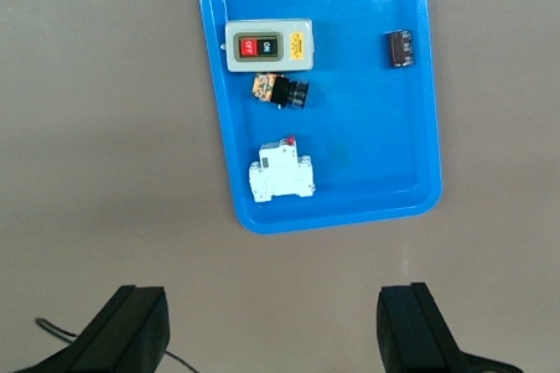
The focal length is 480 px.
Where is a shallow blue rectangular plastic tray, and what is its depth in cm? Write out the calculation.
Position in the image: (367, 123)
Opposite edges: (217, 104), (433, 75)
Size in the image = sqrt((433 - 217)^2 + (104 - 75)^2) = 218 px
Real size ≈ 26.4 cm
Distance from the camera = focal length * real size / size in the image = 480 * 26.4 / 218 = 58.1 cm
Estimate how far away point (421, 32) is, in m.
0.57
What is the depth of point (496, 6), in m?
0.59
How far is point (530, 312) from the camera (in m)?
0.68
